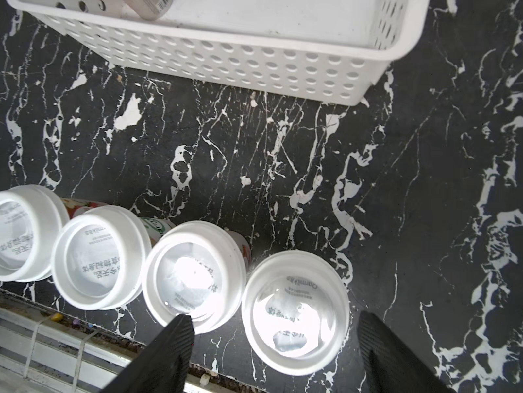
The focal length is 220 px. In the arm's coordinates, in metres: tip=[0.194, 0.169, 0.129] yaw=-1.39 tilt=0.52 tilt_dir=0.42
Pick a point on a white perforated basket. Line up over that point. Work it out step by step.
White perforated basket: at (329, 72)
Where the gripper would land: (286, 290)
Error right in the image ≈ 0.030 m
Error up in the image ≈ 0.141 m
Image right, in the arm's axes = (cos(yaw), sin(yaw)) = (cos(-1.39), sin(-1.39)) = (0.180, -0.984)
Image up, in the arm's axes = (-sin(yaw), cos(yaw)) = (0.984, 0.180)
Move = error right × image right + error up × image up = 0.030 × (0.180, -0.984) + 0.141 × (0.984, 0.180) = (0.144, -0.004) m
Goal = tip + move = (0.194, 0.169) + (0.144, -0.004) = (0.338, 0.165) m
Length of the move = √(0.144² + (-0.004)²) = 0.144 m
Lined up before moving (within 0.02 m)? 0.144 ≥ 0.02, so no
